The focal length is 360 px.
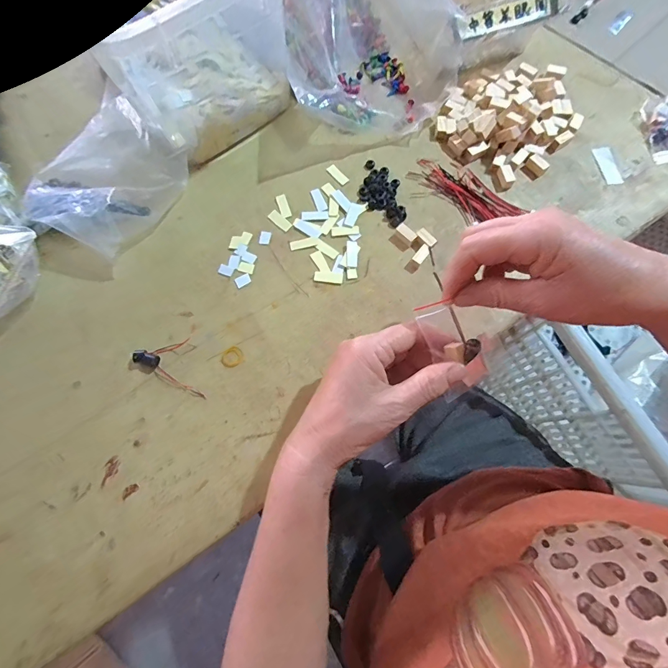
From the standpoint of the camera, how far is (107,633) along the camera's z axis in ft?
2.763

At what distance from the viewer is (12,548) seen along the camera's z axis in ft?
0.969

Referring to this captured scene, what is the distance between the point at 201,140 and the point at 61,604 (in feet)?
1.404

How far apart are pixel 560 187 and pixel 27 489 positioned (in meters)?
0.581

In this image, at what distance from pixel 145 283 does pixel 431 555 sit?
37.2 cm

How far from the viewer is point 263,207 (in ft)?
1.258

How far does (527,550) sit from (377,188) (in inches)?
13.69

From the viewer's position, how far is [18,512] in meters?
0.303

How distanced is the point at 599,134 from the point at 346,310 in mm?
349

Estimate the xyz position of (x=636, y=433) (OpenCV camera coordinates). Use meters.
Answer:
(0.341, 0.113, 0.409)

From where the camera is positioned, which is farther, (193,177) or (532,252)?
(193,177)

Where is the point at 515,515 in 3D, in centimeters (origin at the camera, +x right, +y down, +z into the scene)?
(15.4, 15.3, 30.6)

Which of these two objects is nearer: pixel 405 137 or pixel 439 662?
pixel 439 662

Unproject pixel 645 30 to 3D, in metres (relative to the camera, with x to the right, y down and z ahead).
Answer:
(0.379, -0.370, 0.441)

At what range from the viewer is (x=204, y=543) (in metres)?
0.286

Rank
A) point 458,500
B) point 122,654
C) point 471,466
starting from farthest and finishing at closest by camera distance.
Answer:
point 122,654 > point 471,466 > point 458,500

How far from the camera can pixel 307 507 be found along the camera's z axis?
9.44 inches

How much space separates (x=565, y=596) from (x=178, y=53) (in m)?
0.621

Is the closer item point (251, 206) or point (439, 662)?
point (439, 662)

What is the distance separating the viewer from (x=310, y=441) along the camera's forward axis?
24.4 cm

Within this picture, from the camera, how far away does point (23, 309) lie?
1.176 ft

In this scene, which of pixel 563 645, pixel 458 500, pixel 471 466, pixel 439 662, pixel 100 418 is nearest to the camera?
pixel 563 645

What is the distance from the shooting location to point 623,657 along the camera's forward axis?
189 mm
